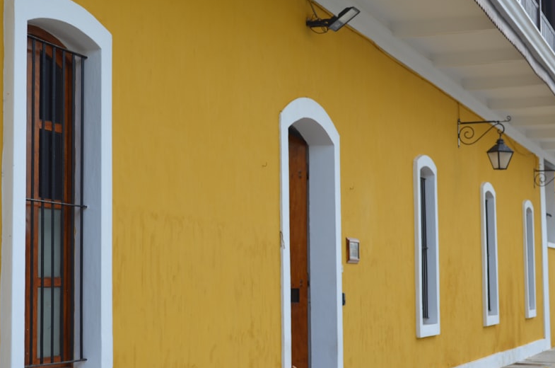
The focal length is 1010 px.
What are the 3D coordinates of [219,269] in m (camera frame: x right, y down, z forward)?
(-0.42, 0.62, 7.34)

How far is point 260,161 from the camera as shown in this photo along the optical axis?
8.08m

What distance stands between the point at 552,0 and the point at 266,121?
9.05m

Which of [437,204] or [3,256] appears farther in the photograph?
[437,204]

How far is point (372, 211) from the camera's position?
10763 mm

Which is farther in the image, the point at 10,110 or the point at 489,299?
the point at 489,299

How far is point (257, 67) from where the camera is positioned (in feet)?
26.5

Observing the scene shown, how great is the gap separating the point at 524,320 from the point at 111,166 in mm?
14396

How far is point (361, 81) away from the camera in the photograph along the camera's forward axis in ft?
34.6

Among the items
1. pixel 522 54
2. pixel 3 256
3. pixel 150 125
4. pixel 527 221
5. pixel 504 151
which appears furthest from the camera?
pixel 527 221

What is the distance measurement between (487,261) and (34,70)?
12.1m

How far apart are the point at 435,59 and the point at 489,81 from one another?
5.32ft

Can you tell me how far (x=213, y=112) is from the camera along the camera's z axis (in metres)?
7.31

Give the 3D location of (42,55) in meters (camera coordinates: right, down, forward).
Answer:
(-1.30, -0.71, 5.55)

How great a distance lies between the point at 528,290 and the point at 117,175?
14828mm

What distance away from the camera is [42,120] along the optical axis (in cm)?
565

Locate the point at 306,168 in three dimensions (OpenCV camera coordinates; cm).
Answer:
(28, -14, 964)

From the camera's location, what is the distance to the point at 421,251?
488 inches

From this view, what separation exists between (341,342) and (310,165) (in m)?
1.69

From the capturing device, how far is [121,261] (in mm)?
6081

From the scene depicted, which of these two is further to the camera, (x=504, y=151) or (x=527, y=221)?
(x=527, y=221)

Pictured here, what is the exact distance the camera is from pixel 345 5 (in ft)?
32.9

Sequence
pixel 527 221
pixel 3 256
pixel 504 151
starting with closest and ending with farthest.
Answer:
1. pixel 3 256
2. pixel 504 151
3. pixel 527 221
